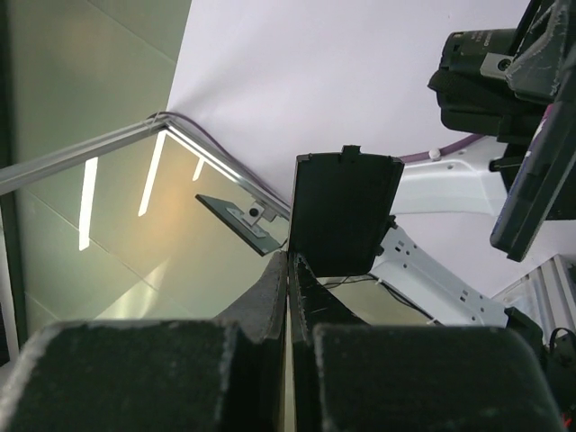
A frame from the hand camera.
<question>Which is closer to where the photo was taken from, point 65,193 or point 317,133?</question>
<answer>Going with point 317,133.</answer>
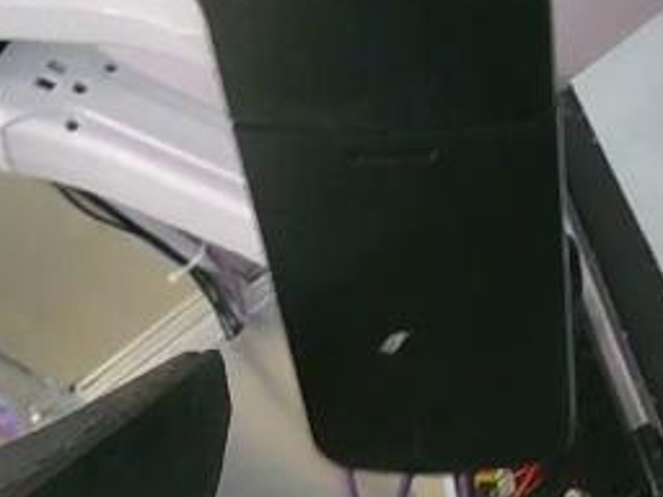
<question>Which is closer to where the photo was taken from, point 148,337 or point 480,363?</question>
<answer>Going with point 480,363.</answer>
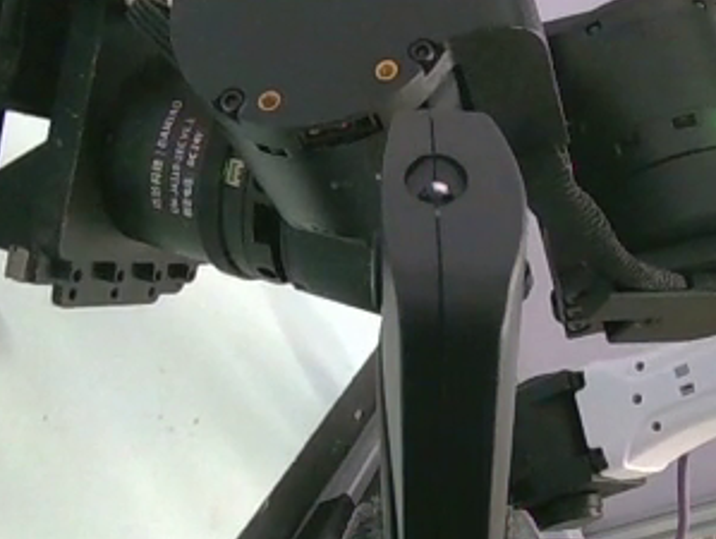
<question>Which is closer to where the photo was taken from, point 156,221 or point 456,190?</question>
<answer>Going with point 456,190.</answer>
